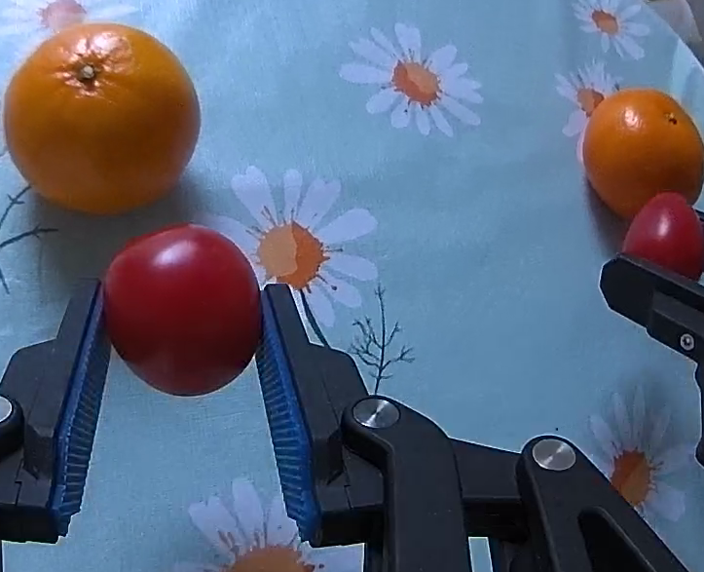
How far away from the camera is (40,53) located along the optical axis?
14.0 centimetres

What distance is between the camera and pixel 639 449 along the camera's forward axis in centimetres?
20.6

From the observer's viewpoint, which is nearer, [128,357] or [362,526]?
[362,526]

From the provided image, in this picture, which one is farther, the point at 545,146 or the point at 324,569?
the point at 545,146

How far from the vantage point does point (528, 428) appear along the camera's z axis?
19.5cm

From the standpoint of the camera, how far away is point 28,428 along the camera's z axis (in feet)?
0.243

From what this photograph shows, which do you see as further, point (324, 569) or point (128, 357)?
point (324, 569)

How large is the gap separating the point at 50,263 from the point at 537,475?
14.7 cm

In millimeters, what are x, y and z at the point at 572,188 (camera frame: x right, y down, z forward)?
(94, -35, 240)

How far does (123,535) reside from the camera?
145mm

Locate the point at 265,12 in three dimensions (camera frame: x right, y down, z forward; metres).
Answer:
(-0.033, -0.111, 0.226)

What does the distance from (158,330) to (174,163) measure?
0.073 metres

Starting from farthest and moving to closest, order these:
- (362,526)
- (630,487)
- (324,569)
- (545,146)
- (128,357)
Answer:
(545,146), (630,487), (324,569), (128,357), (362,526)

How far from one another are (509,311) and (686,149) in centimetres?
9.7

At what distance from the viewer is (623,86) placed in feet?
0.926

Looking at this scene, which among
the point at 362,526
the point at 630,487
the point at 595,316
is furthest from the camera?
the point at 595,316

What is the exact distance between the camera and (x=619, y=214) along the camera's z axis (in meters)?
0.232

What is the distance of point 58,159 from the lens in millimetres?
140

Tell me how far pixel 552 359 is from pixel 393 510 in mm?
151

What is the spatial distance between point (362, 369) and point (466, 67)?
142 mm

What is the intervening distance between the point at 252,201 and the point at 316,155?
0.101 ft

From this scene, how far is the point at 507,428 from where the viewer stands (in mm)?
193

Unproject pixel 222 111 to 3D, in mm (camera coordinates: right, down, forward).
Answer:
(-45, -61, 202)
